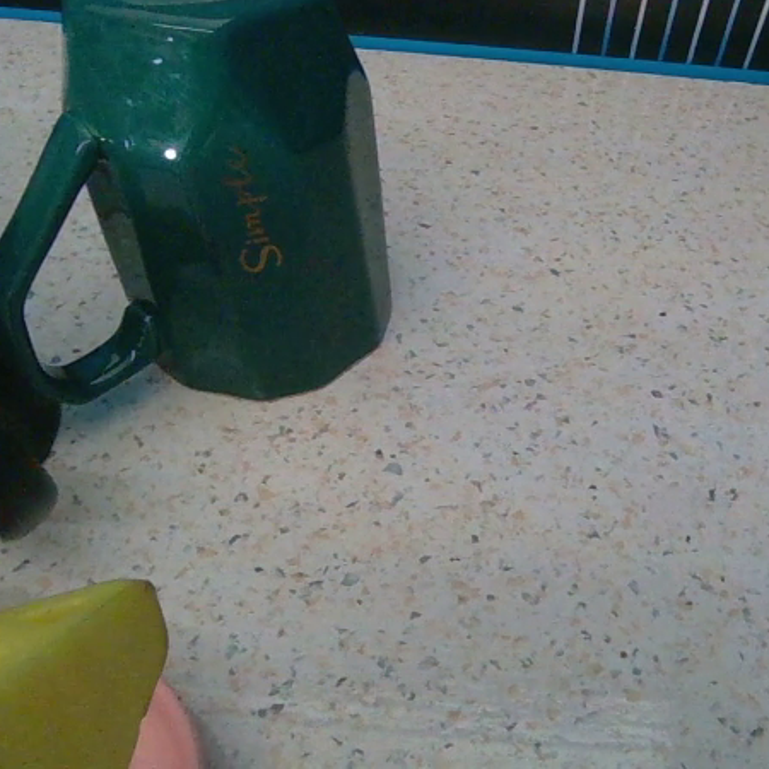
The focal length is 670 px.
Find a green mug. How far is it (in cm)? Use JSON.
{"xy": [216, 123], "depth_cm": 14.9}
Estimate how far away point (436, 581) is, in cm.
17.5
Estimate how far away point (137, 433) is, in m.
0.198
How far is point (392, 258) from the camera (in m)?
0.260
